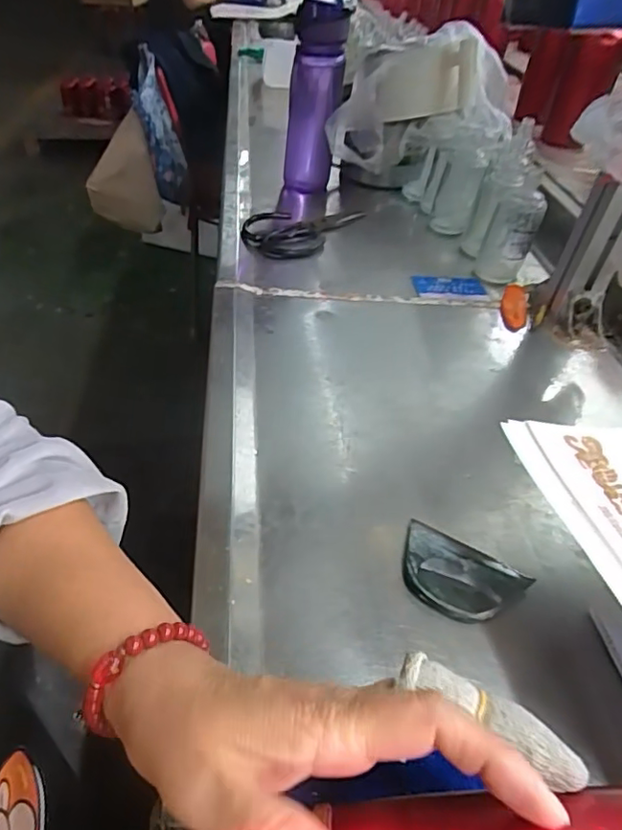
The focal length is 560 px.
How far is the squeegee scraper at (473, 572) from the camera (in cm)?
37.5
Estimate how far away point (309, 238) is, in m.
0.756
